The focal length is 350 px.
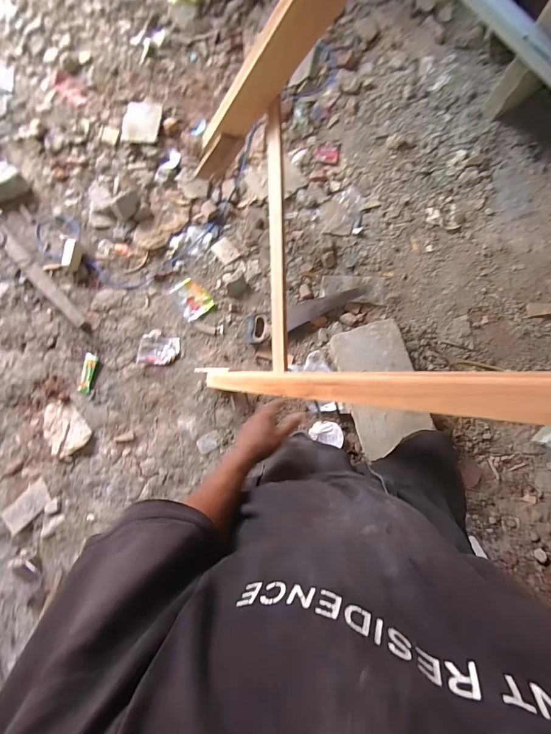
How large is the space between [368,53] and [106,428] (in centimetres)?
188.4

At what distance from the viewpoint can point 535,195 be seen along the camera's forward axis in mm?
1349

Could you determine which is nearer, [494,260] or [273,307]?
[273,307]

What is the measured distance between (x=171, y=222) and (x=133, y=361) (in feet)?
1.981

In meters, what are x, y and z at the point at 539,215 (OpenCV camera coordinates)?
(1.009, -0.579, 1.342)

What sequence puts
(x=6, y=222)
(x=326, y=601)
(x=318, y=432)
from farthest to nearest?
(x=6, y=222)
(x=318, y=432)
(x=326, y=601)

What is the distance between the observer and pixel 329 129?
148.2 centimetres

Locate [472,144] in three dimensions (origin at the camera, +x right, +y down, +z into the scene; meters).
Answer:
(0.772, -0.872, 1.378)

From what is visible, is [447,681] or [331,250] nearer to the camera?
[447,681]

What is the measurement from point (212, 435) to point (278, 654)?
1.195 meters

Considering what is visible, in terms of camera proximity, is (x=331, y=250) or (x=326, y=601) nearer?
(x=326, y=601)

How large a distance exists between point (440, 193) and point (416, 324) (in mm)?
539

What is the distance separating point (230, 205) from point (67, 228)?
0.684 m

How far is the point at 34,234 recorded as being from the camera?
1.477 m

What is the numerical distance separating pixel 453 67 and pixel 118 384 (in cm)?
185.1

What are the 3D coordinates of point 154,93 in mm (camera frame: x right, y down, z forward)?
(-523, -1178, 1515)

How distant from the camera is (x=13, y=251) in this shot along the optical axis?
4.614 ft

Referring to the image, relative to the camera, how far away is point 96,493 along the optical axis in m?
1.319

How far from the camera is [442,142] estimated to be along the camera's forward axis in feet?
4.609

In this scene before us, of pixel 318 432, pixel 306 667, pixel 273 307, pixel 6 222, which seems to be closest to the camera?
pixel 306 667

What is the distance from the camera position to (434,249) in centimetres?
137.1

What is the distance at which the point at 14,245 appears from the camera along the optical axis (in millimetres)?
1414

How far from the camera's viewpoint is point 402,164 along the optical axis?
1.429m
